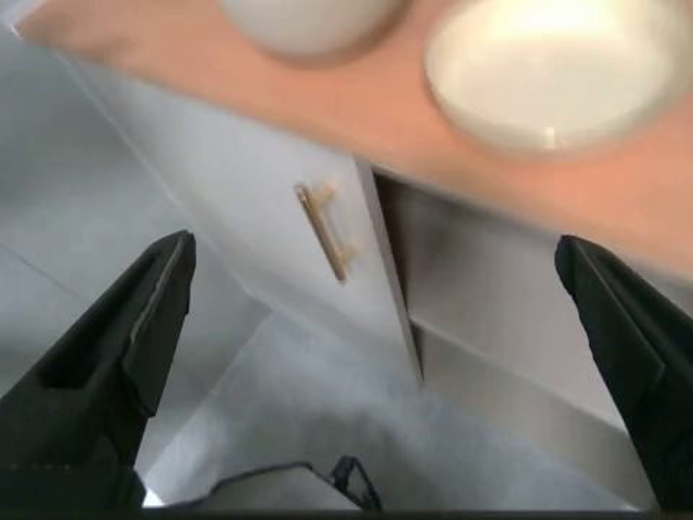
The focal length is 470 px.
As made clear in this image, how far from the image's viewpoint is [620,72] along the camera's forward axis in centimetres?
27.0

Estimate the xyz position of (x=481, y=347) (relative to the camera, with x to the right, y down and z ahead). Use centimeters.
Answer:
(16.9, 11.0, 58.9)

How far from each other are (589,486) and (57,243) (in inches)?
34.01

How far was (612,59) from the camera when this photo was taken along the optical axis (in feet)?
0.916

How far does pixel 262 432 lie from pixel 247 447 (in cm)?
4.2

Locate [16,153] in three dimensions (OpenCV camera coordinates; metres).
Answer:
(-0.388, -0.125, 0.547)

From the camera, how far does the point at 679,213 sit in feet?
0.746

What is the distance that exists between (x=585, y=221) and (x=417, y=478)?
76.1cm

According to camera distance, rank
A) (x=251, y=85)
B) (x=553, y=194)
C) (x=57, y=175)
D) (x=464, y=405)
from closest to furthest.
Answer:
1. (x=553, y=194)
2. (x=251, y=85)
3. (x=57, y=175)
4. (x=464, y=405)

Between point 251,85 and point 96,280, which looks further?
point 96,280

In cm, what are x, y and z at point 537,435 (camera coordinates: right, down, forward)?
(31.0, 28.5, 76.1)

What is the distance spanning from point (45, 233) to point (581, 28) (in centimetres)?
63.7

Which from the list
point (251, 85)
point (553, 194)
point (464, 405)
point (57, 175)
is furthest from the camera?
point (464, 405)

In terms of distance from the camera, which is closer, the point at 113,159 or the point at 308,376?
the point at 113,159

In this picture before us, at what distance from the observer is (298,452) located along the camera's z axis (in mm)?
960

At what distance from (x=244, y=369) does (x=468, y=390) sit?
512 mm

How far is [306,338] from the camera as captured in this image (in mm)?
1066

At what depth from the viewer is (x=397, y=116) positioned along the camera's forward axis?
0.309 metres

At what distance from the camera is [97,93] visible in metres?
0.575

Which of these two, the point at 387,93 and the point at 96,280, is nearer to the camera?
the point at 387,93

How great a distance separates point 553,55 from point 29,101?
554mm

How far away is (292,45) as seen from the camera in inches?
13.09

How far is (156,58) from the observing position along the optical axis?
42.2 centimetres
